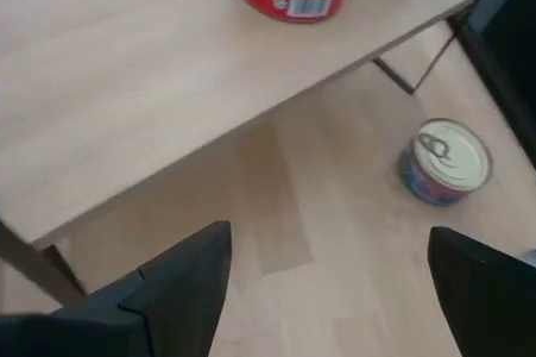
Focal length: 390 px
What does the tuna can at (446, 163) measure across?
Around 8.7 centimetres across.
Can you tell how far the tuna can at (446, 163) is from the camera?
I'd estimate 37.1 centimetres.
